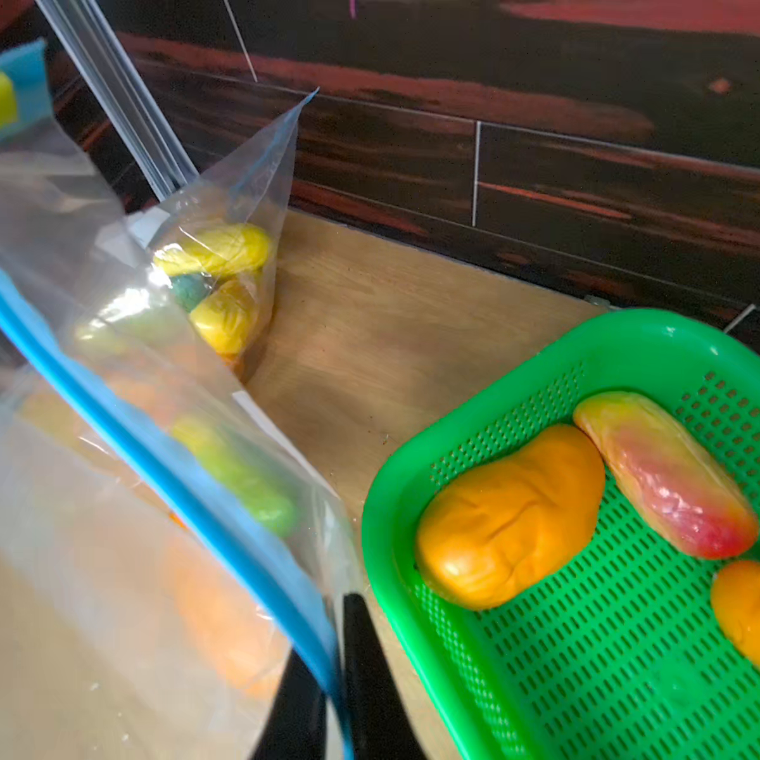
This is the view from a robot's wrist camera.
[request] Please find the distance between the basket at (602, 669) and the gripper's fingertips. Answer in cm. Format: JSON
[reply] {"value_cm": 28.3}
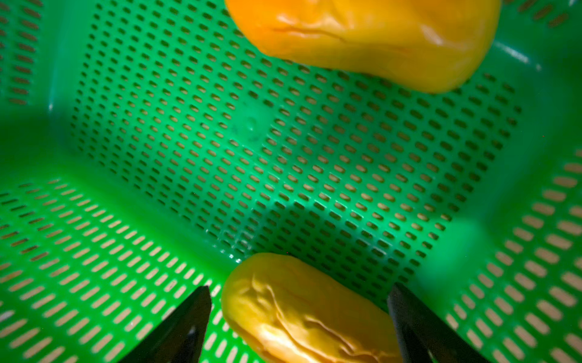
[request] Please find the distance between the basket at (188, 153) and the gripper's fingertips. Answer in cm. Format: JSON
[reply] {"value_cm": 11.6}
